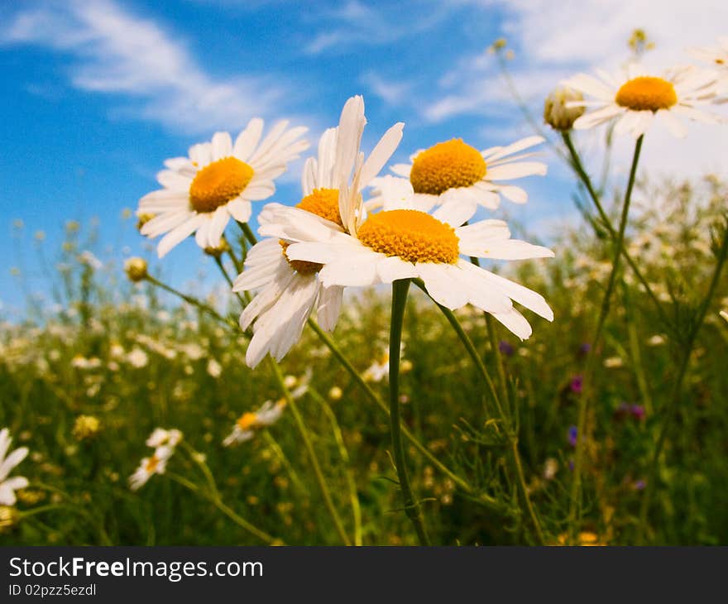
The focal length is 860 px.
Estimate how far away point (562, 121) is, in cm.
18.3
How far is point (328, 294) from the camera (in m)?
0.115
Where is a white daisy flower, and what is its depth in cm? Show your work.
Position in the image: (418, 254)
Edges: (261, 227), (552, 311)
Size in pixels = √((552 - 261)² + (311 - 227)²) = 303 px
Actual size ≈ 3.9 cm
Distance = focal length · actual size / size in pixels = 860 · 3.9 / 303 = 11.1 cm
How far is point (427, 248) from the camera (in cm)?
11.2
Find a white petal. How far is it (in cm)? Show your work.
Position in the image: (380, 154)
Edges: (359, 189), (401, 122)
Size in pixels = √((401 - 359)² + (189 - 122)²) = 79 px
Actual size ≈ 1.0 cm
Distance = focal length · actual size / size in pixels = 860 · 1.0 / 79 = 10.9 cm
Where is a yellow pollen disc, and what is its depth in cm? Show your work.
Position in the image: (410, 237)
Edges: (361, 227), (458, 246)
Size in pixels = √((458 - 361)² + (246 - 227)²) = 99 px
Actual size ≈ 1.3 cm
Distance = focal length · actual size / size in pixels = 860 · 1.3 / 99 = 11.3 cm
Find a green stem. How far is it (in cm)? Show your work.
Position in the image: (594, 352)
Edges: (571, 534), (640, 137)
Size in pixels = √((640 - 571)² + (534 - 137)²) = 403 px
Actual size ≈ 7.7 cm
Distance = focal length · actual size / size in pixels = 860 · 7.7 / 403 = 16.4 cm
